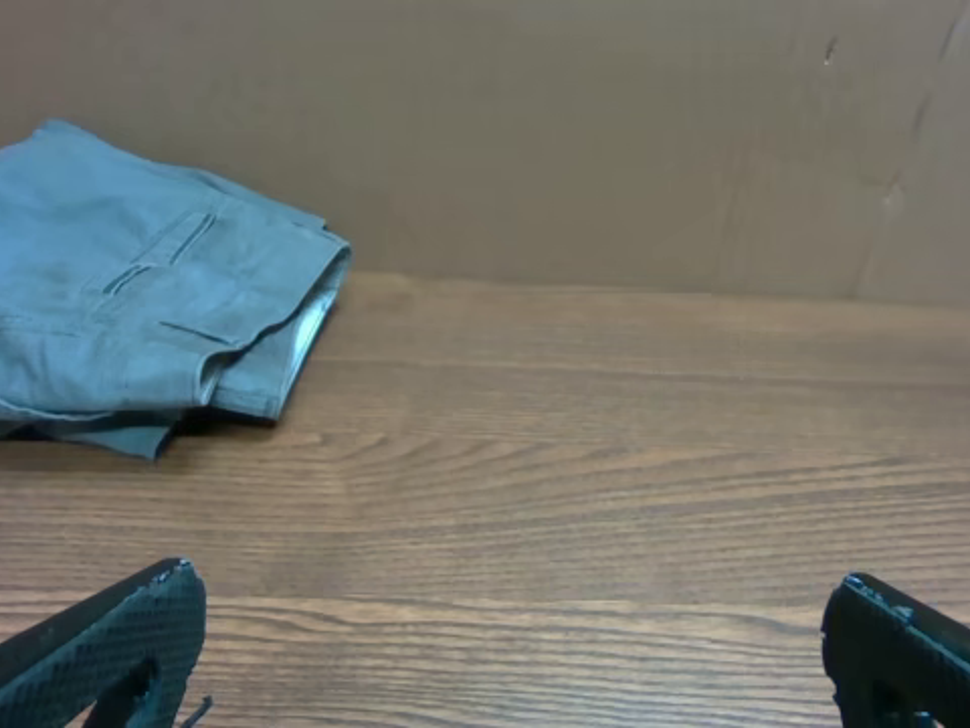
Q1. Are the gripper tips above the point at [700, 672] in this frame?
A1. yes

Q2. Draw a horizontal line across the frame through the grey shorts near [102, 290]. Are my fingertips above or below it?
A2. below

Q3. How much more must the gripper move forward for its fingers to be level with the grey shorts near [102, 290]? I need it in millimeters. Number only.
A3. 306

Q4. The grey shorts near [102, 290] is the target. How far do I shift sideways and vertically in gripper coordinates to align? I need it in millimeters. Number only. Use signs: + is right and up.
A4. [-256, -61]

